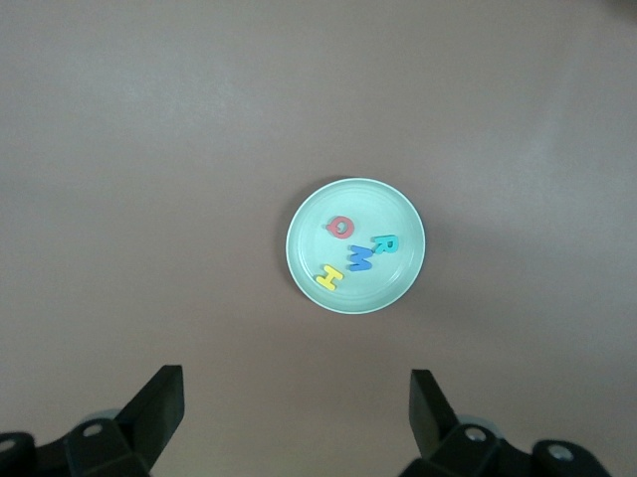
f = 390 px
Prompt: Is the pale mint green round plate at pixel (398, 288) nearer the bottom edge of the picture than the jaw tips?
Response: no

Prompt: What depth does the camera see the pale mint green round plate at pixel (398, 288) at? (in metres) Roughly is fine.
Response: 0.57 meters

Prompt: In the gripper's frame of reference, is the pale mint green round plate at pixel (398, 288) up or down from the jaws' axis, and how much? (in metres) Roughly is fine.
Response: 0.04 meters down

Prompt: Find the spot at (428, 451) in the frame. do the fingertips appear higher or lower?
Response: higher

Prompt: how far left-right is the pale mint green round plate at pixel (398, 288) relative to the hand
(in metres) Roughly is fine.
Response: 0.12 meters right

